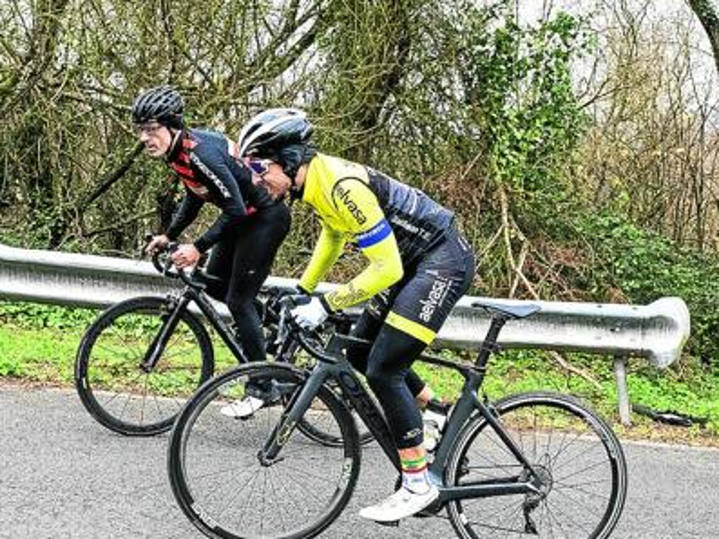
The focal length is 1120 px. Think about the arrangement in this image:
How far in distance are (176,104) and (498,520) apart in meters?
2.86

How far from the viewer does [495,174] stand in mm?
11474

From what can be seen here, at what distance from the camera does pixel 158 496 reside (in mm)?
5514

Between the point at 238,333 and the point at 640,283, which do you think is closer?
the point at 238,333

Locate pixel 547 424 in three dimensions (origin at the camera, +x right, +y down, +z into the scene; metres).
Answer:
(0.87, 0.72, 5.19)

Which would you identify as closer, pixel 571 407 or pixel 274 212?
pixel 571 407

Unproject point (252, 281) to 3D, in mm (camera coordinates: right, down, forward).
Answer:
(-628, 69, 6569)

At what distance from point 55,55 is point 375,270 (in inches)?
303

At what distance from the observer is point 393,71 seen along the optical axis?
38.7 ft

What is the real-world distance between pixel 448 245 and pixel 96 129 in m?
8.36

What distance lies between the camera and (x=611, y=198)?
51.1 ft

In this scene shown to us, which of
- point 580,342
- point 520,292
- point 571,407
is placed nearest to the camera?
point 571,407

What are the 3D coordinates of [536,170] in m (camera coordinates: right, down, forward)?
(1.85, -1.03, 11.66)

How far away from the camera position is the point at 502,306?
17.4 feet

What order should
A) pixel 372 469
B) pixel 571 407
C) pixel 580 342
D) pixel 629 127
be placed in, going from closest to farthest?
pixel 571 407 → pixel 372 469 → pixel 580 342 → pixel 629 127

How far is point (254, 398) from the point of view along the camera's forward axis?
5156mm

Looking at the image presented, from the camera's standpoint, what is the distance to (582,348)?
25.8ft

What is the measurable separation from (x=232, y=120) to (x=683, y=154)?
9.30 metres

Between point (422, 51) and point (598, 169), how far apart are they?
5682mm

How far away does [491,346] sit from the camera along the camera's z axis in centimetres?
528

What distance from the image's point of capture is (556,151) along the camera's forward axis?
1176 cm

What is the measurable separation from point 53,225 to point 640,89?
9039 mm
